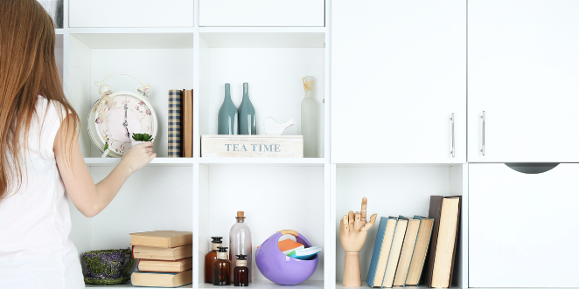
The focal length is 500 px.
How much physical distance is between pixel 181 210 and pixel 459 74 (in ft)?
4.02

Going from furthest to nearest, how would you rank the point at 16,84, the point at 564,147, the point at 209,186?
the point at 209,186
the point at 564,147
the point at 16,84

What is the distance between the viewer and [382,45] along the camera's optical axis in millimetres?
1783

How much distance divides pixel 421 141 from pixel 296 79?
2.05ft

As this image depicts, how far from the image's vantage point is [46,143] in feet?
4.04

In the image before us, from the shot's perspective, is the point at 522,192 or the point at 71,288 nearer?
the point at 71,288

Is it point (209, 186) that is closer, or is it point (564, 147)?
point (564, 147)

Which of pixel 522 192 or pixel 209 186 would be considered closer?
pixel 522 192

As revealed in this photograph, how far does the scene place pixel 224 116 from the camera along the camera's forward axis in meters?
2.00

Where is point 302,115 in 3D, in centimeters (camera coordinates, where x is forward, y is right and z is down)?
(201, 5, -12)

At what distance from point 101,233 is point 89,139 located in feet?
1.37

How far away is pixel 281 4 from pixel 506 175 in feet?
3.32

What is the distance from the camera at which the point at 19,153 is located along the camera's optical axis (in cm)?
121

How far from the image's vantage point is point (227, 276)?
188 centimetres

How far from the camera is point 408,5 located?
1.79 meters

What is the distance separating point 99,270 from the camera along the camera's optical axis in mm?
1837

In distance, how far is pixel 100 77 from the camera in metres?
2.10

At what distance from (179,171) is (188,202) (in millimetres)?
138

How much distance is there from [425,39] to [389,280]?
0.88 m

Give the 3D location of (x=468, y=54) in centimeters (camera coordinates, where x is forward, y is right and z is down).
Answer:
(177, 63, -32)

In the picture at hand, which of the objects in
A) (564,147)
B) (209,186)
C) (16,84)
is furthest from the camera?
(209,186)

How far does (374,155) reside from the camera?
1.76 metres

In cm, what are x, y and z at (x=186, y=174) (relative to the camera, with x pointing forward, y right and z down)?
(209, -43, 13)
